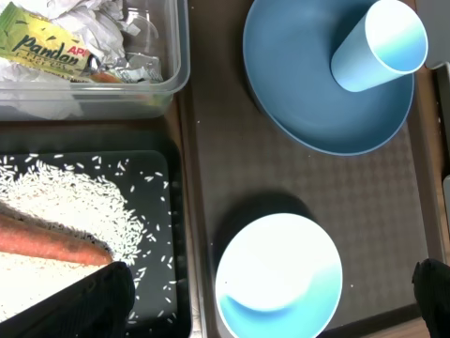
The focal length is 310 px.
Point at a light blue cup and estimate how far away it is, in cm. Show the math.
Pixel: (397, 31)
Opposite edges: (353, 29), (409, 73)
Apparent size = √((409 - 353)² + (73 - 29)²) = 71 px
Actual size ≈ 7.1 cm
Distance from the camera = focal length × actual size / apparent size = 310 × 7.1 / 71 = 31.0 cm
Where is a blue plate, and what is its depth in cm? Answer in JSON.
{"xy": [342, 122], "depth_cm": 35.9}
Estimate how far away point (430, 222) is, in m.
0.386
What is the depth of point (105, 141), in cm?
27.5
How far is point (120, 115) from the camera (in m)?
0.274
